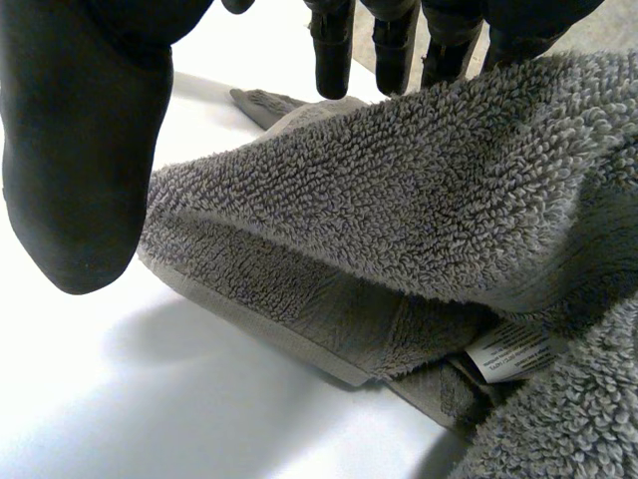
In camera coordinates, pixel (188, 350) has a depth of 173 mm.
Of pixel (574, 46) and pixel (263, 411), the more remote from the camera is pixel (574, 46).
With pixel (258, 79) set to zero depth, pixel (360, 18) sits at 395 mm.
